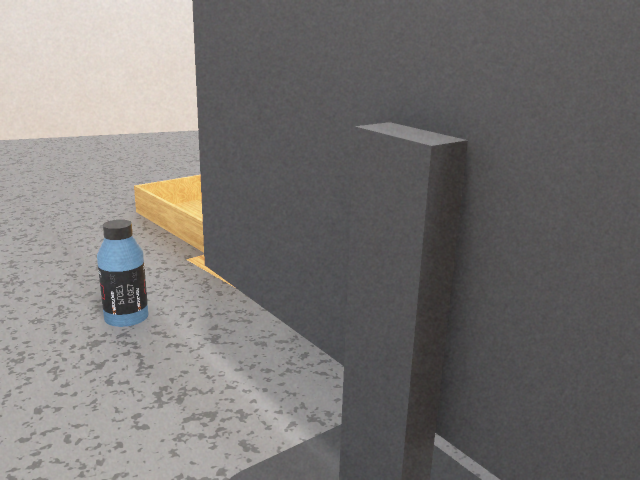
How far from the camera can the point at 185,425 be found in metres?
0.524

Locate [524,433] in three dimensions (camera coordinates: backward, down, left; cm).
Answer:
(-30.3, 9.6, -10.1)

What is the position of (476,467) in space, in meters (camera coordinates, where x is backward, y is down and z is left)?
(-0.484, 0.180, -0.124)

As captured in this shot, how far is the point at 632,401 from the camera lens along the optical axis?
0.253m

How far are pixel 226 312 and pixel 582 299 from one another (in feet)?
1.673

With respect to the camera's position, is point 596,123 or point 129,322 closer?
point 596,123

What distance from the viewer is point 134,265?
664mm

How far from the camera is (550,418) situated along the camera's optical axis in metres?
0.288

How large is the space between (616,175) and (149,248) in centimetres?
75.4

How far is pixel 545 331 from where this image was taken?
0.922 feet

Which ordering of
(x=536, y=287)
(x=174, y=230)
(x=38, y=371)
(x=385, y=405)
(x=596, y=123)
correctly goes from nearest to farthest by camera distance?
(x=596, y=123) < (x=536, y=287) < (x=385, y=405) < (x=38, y=371) < (x=174, y=230)

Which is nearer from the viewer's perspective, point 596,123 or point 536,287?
point 596,123

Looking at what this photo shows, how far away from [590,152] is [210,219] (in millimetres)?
365

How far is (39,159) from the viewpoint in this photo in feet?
4.521

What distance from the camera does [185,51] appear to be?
3.731 meters

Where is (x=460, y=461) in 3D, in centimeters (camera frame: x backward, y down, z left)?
(-49.0, 17.8, -11.3)

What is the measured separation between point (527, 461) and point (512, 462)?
0.033 ft

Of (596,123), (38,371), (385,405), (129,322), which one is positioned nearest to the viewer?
(596,123)

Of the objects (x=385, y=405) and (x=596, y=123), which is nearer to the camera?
(x=596, y=123)

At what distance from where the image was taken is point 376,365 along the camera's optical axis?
346 millimetres

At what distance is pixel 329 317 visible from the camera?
423 mm

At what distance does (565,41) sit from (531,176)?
0.058 meters

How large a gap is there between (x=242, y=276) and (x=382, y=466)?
214 mm
